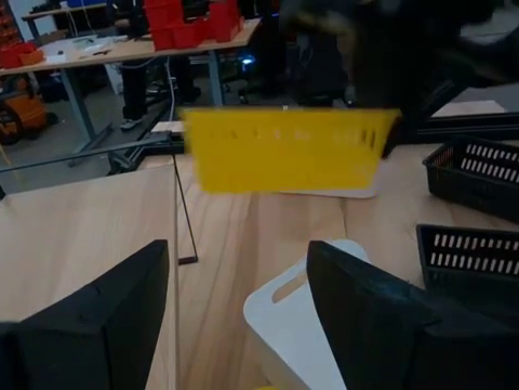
jaw tip to the black basket at (487, 267) distance ... 40.6 centimetres
TCP advance needed to reach the white basket at (297, 359) ... 10.3 centimetres
claw alignment to the white basket at (297, 359) ... right 5.2 centimetres; down 14.1 centimetres
